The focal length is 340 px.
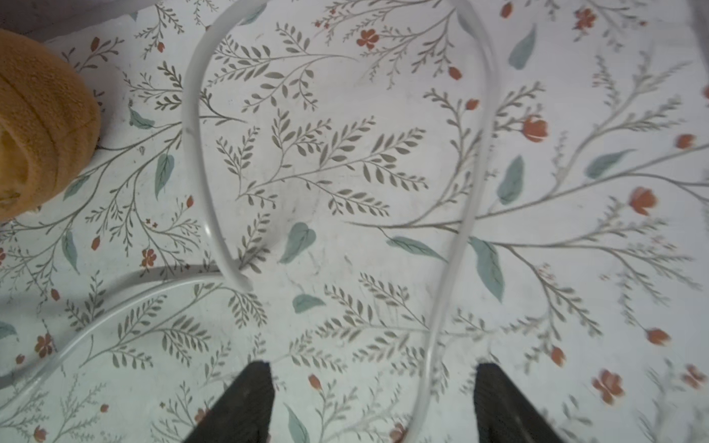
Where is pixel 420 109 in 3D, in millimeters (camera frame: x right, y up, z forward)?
(46, 73, 227)

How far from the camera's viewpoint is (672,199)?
0.20m

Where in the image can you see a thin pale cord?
(484,134)

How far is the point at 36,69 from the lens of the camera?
218 millimetres

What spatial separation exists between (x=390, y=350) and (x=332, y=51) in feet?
0.65

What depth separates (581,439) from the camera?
0.21m

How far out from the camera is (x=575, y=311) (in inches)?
8.16

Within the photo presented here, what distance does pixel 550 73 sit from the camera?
209 mm

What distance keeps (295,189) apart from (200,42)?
13.6 centimetres

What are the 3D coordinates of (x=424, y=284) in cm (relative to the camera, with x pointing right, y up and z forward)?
(4.8, -3.8, 22.7)

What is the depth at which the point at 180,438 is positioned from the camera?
0.26 metres

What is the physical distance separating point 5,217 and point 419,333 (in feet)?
0.93

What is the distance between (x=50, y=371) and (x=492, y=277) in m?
0.34

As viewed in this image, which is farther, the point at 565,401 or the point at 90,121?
the point at 90,121

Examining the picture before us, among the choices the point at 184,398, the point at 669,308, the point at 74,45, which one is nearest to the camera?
the point at 669,308

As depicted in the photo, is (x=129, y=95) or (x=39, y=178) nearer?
(x=39, y=178)

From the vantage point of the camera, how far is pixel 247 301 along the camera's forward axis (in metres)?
0.25

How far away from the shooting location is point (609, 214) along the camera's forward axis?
0.664 ft
